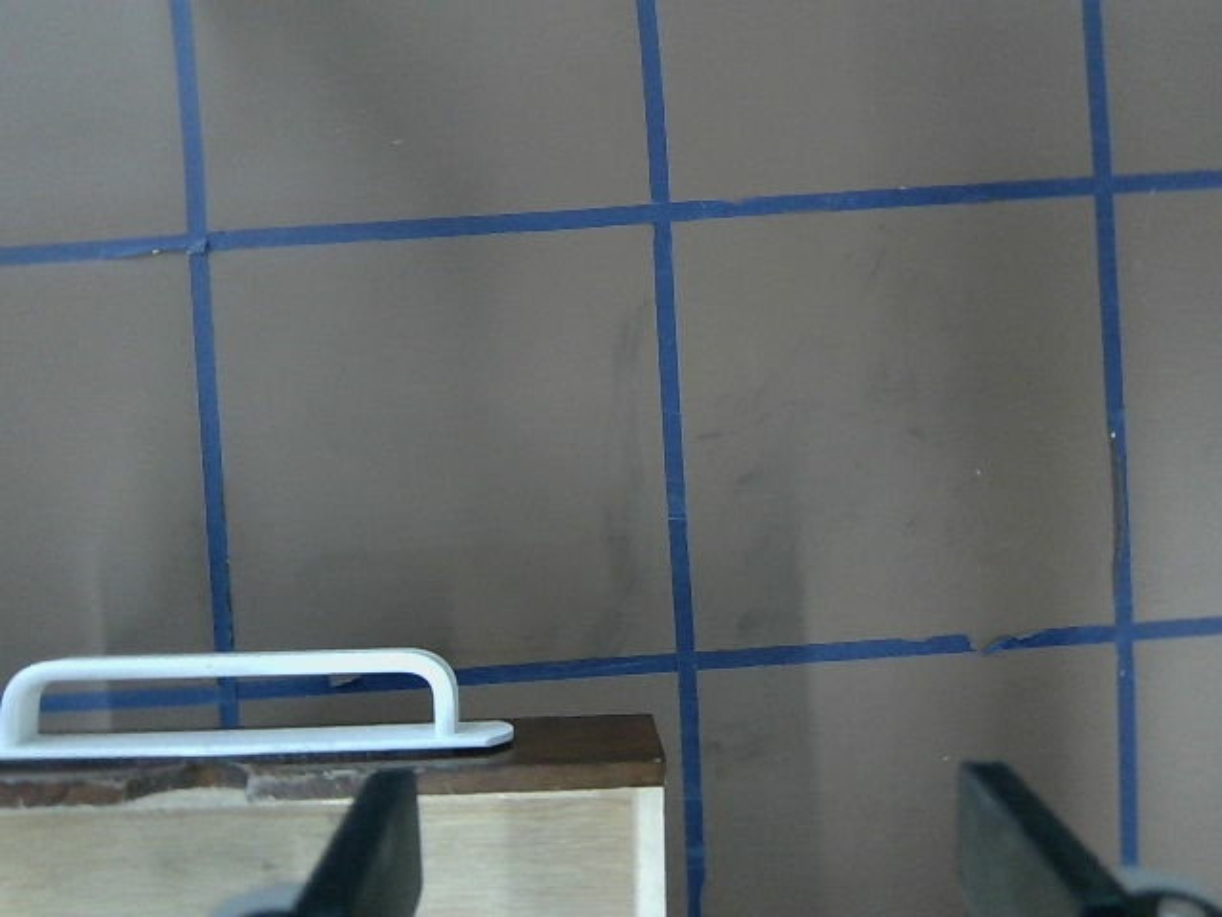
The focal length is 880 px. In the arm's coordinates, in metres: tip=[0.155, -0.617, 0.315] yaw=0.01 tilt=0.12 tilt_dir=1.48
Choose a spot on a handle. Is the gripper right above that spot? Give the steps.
Handle: at (23, 740)
Spot straight below the gripper: (632, 582)
Error right in the image ≈ -0.230 m
Error up in the image ≈ -0.038 m
Image right, in the arm's axes = (cos(yaw), sin(yaw)) = (cos(0.01), sin(0.01)) = (1.000, 0.010)
Image up, in the arm's axes = (-sin(yaw), cos(yaw)) = (-0.010, 1.000)
Move = error right * image right + error up * image up = -0.230 * (1.000, 0.010) + (-0.038) * (-0.010, 1.000) = (-0.230, -0.040) m
Target = tip + move = (0.155, -0.617) + (-0.230, -0.040) = (-0.075, -0.657) m
Distance to move = sqrt((-0.230)^2 + (-0.040)^2) = 0.233 m
Lined up (within 0.02 m)? 0.233 >= 0.02, so no
